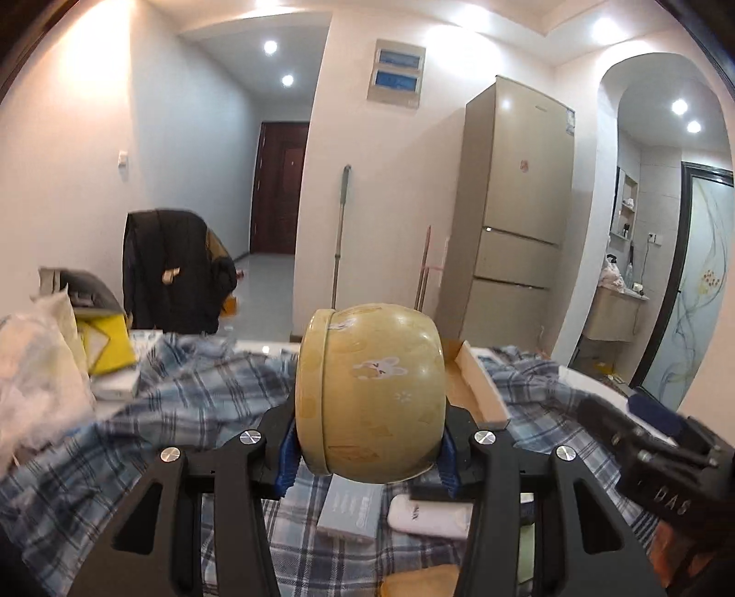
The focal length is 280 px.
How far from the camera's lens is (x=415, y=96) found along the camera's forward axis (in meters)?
1.343

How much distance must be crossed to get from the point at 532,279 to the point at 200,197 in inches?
115.71

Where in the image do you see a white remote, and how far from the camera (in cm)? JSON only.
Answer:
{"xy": [430, 517], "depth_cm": 18.8}

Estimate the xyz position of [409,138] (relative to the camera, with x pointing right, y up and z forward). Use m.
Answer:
(0.255, 1.024, 1.454)

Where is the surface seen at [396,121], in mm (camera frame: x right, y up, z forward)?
(175, 1130, 1409)

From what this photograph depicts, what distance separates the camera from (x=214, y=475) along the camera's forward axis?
0.195ft

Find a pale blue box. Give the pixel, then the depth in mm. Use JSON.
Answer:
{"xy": [352, 512], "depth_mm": 185}

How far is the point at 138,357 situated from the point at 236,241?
3.727 meters

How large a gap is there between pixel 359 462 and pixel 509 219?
1376 mm

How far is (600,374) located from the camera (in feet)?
6.095

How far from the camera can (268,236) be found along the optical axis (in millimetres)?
4087

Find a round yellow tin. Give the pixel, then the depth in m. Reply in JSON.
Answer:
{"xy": [372, 391], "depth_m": 0.078}

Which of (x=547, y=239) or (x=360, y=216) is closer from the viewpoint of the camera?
(x=547, y=239)

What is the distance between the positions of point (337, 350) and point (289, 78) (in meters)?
3.710

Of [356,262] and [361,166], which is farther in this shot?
[356,262]

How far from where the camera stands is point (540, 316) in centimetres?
137.8

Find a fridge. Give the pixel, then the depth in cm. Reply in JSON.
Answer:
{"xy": [515, 220], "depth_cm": 117.5}

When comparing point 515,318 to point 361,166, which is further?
point 361,166

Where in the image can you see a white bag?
[32, 368]

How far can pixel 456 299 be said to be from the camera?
1495mm

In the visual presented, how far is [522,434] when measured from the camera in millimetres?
310

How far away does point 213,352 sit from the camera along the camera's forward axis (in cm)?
36.9
